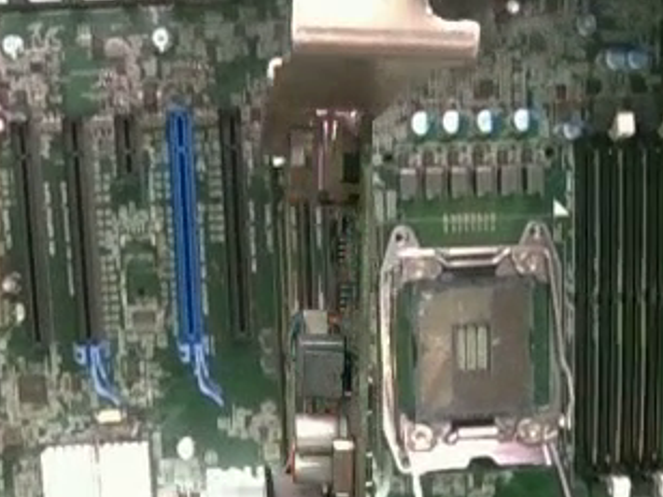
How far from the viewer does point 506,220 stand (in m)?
0.358

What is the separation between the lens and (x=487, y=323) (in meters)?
0.356

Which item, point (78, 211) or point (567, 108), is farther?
point (567, 108)

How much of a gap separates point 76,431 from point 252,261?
0.333 ft

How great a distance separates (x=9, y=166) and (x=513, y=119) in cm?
20.2

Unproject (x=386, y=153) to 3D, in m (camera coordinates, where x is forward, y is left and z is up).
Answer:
(0.352, -0.022, 0.038)

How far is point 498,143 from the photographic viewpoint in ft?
1.171

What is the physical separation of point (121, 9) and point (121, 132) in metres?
0.050

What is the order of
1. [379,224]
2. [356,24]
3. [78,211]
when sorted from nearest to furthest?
[356,24] < [78,211] < [379,224]

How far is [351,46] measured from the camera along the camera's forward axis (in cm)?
11.0

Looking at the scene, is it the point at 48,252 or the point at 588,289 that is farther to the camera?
the point at 588,289

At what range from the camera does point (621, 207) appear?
362mm

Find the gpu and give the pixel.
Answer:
[308, 457]

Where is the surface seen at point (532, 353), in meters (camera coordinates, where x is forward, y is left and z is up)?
(0.360, -0.084, -0.045)

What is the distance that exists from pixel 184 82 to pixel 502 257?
0.147 meters

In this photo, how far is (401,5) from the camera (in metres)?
0.109

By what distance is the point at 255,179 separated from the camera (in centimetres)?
34.4

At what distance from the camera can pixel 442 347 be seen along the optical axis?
0.354 meters
